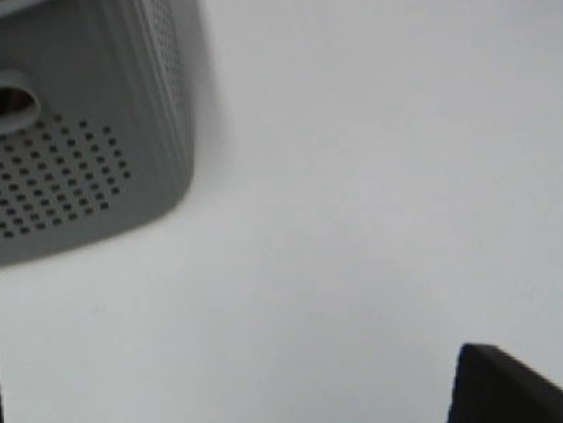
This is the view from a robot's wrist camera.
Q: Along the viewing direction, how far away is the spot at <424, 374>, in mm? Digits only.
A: 382
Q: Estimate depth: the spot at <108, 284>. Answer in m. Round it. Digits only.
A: 0.44
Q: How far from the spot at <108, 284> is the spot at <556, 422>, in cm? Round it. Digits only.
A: 37
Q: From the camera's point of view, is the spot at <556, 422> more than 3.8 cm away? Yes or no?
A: Yes
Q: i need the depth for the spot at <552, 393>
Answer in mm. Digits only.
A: 104
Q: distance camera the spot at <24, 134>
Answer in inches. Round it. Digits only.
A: 14
